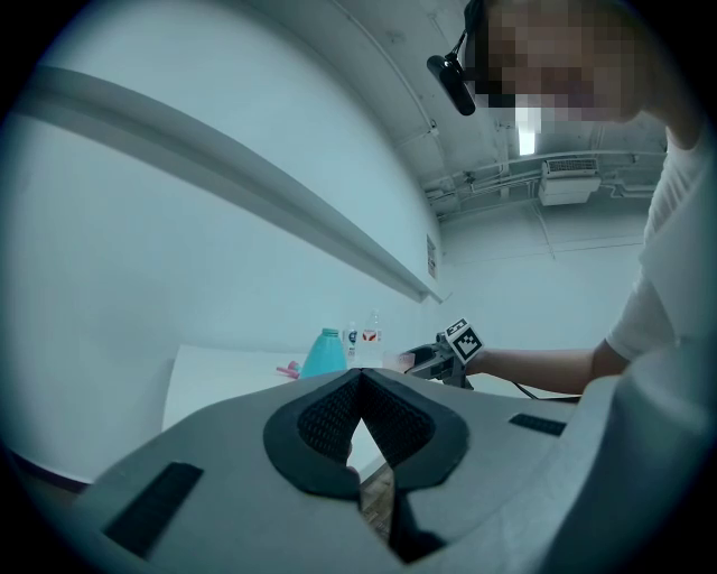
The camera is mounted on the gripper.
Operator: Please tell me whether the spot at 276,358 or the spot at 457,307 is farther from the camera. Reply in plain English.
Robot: It's the spot at 457,307.
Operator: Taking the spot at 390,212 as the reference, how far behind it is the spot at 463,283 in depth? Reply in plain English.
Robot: That's about 1.10 m.
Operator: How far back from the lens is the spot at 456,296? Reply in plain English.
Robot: That's 2.44 m.
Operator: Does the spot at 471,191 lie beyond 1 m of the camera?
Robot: yes
